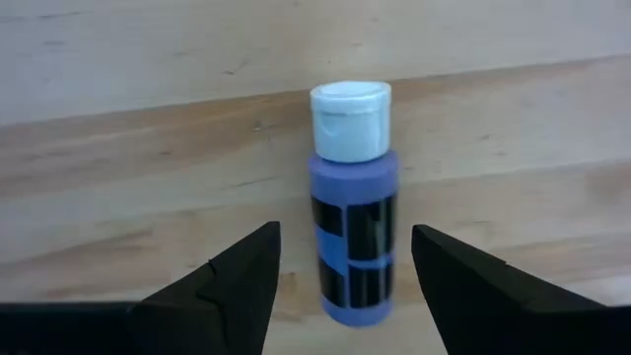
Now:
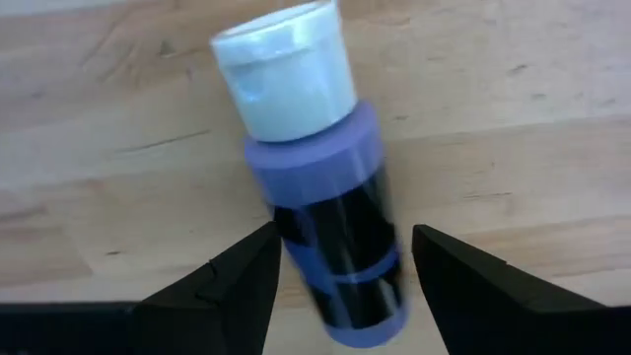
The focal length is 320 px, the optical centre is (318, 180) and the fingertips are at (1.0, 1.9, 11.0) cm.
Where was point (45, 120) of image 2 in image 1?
[168, 169]
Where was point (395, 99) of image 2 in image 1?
[407, 155]
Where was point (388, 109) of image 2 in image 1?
[402, 161]
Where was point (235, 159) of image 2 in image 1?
[291, 196]
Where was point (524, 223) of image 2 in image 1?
[498, 243]
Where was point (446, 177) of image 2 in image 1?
[435, 209]
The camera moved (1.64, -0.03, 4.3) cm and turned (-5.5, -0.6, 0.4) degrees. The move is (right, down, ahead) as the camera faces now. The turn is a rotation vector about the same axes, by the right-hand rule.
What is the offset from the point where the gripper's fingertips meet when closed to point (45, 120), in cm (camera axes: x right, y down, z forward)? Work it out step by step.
Same point in image 1: (168, 169)
Lens distortion: small
Corrected for the turn = (168, 169) rotated by (5.5, 0.6, -0.4) degrees = (171, 139)
Disparity in x = 171 - 45 = 126 px
Pixels from centre = 171 - 318 = -147 px
Depth = (focal length * move right - pixels from centre * move ahead) / disparity = (320 * 1.64 - (-147) * 4.3) / 126 = (524.8 - (-632.1)) / 126 = 1156.9 / 126 = 9.2 cm
Right of the camera = (x - centre x) * depth / focal length = (45 - 318) * 9.2 / 320 = -7.8 cm
Down from the camera = (y - centre y) * depth / focal length = (120 - 180) * 9.2 / 320 = -1.7 cm
From the fingertips = (right, down, depth) - fingertips = (-7.8, -1.7, 9.2) - (1.0, 1.9, 11.0) = (-8.8, -3.6, -1.8) cm
If I closed now, would that point be between the fingertips? no
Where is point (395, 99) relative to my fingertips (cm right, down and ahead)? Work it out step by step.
Same point in image 1: (407, 155)
Lens distortion: small
Corrected for the turn = (407, 155) rotated by (5.5, 0.6, -0.4) degrees = (411, 123)
Disparity in y = 123 - 99 = 24 px
Pixels from centre = 123 - 180 = -57 px
Depth = (focal length * move down - pixels from centre * move ahead) / disparity = (320 * (-0.03) - (-57) * 4.3) / 24 = (-9.6 - (-245.1)) / 24 = 235.5 / 24 = 9.8 cm
Right of the camera = (x - centre x) * depth / focal length = (395 - 318) * 9.8 / 320 = 2.4 cm
Down from the camera = (y - centre y) * depth / focal length = (99 - 180) * 9.8 / 320 = -2.5 cm
From the fingertips = (right, down, depth) - fingertips = (2.4, -2.5, 9.8) - (1.0, 1.9, 11.0) = (1.4, -4.4, -1.2) cm
If I closed now, would that point be between the fingertips? no
